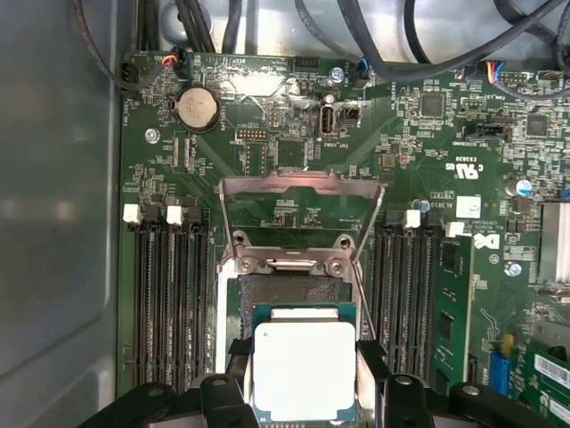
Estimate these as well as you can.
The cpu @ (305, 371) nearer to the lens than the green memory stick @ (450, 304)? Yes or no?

yes

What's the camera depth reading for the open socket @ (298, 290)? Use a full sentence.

Measured from the camera, the open socket @ (298, 290) is 183 millimetres away.

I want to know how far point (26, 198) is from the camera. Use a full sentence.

Along the camera's viewing axis, point (26, 198) is 119 millimetres out.

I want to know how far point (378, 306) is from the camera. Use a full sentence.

In this image, the depth of point (378, 306) is roughly 188 millimetres.

